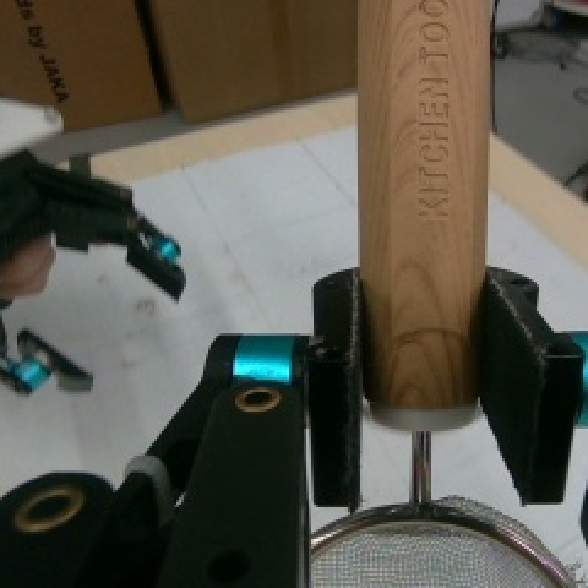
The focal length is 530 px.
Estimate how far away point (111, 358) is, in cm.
37.9
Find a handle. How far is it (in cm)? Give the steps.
Pixel: (425, 67)
Edge pixels: (361, 215), (483, 215)
Apparent size = 483 - 361 = 122 px
Physical size: about 2.2 cm
Distance from the camera = focal length * physical size / apparent size = 530 * 2.2 / 122 = 9.6 cm
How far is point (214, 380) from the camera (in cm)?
7.7
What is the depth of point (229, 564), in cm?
4.6
